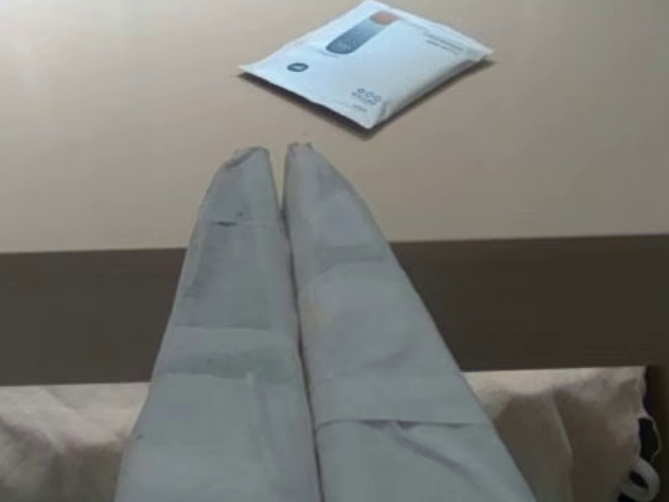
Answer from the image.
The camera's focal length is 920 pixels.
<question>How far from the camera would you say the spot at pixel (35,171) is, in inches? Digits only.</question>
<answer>18.4</answer>
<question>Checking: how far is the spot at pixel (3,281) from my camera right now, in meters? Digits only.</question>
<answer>0.426</answer>
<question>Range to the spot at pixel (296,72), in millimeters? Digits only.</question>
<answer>547</answer>
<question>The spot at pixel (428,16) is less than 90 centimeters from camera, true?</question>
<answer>Yes</answer>
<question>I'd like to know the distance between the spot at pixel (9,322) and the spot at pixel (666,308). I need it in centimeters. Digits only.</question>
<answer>33.3</answer>
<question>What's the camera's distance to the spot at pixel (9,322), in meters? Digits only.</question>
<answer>0.444</answer>
